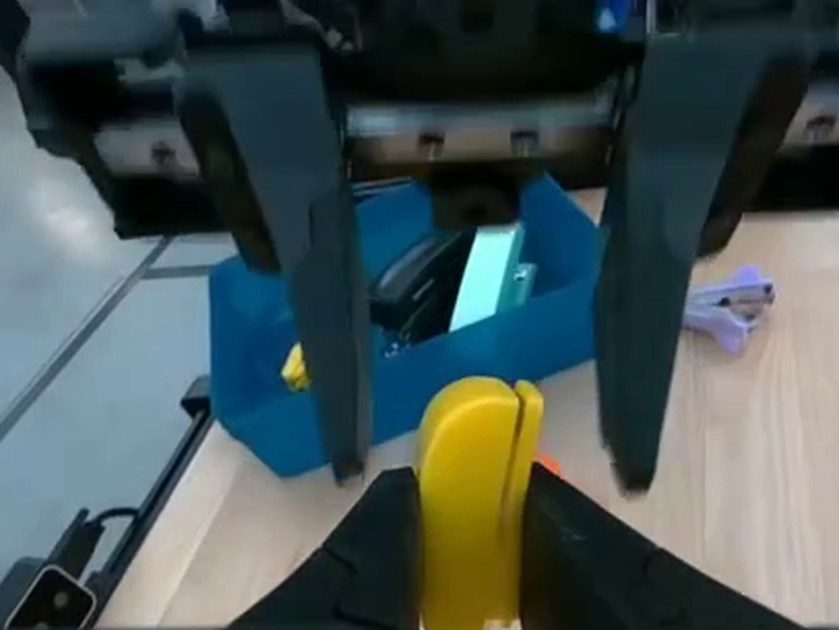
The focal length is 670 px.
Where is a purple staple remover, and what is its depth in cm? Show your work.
Pixel: (728, 306)
Opposite edges: (708, 331), (752, 266)
Span in pixels = sqrt((752 - 708)**2 + (331 - 266)**2) = 78 px
Real span ~ 4.8 cm
Depth = focal length * real span / span in pixels = 670 * 4.8 / 78 = 41.2 cm
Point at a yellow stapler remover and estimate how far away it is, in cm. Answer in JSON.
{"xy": [480, 430], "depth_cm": 9.4}
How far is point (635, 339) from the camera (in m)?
0.111
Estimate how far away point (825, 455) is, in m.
0.327
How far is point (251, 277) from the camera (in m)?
0.514
